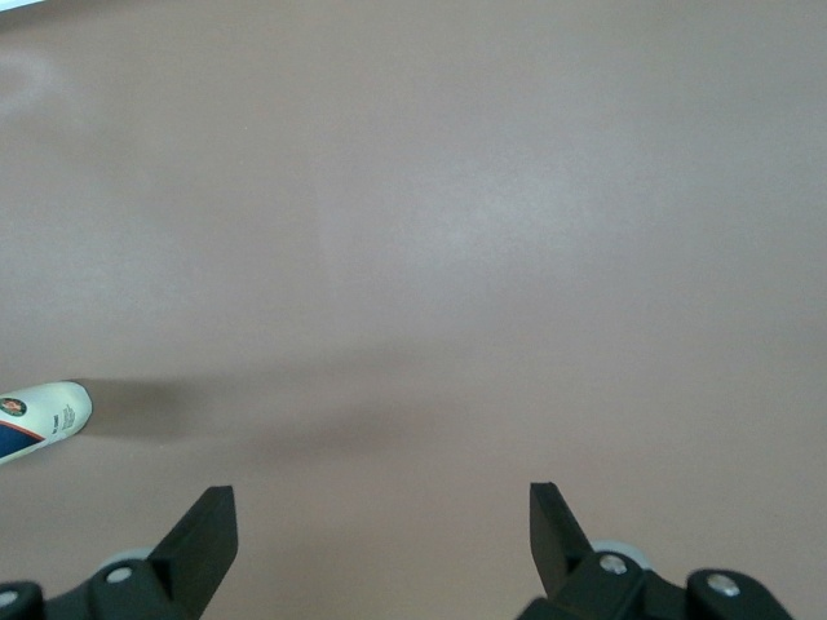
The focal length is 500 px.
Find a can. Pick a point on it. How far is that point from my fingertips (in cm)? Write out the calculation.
Where the fingertips would meet: at (383, 494), depth ≈ 16.4 cm
Can: at (40, 420), depth ≈ 54.9 cm
Forward = object depth − fingertip depth = 54.9 − 16.4 = 38.5 cm
Right of the fingertips ≈ -40.6 cm
Down from the fingertips ≈ 6.0 cm
Total distance = √(forward² + right² + down²) = √(38.5² + (-40.6)² + 6.0²) = 56.3 cm
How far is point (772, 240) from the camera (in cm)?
61.2
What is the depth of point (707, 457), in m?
0.637
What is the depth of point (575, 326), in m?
0.625
